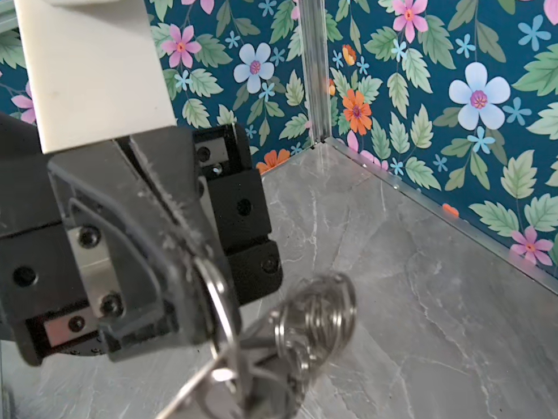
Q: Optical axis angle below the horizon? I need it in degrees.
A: 40°
